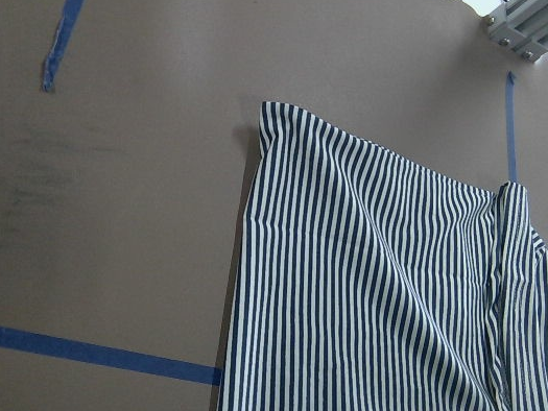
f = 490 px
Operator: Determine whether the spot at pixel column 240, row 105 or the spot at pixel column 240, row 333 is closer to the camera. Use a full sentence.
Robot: The spot at pixel column 240, row 105 and the spot at pixel column 240, row 333 differ in depth, and the closer of them is the spot at pixel column 240, row 333.
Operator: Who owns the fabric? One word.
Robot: Unknown
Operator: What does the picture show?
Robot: A dark-and-white striped piece of fabric lies partly folded on a brownish-grey surface marked with strips of blue tape, with a grey metal part in the top right corner.
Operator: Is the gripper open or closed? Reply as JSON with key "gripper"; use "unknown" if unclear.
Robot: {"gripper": "unknown"}
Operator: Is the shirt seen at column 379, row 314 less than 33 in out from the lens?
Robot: yes
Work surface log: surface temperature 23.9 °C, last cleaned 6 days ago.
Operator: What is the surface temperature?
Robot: 23.9 °C
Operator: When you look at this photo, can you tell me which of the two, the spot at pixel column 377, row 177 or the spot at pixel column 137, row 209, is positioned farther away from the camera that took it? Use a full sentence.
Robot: Ranking the spot at pixel column 377, row 177 and the spot at pixel column 137, row 209 by depth, the farther comes out as the spot at pixel column 377, row 177.
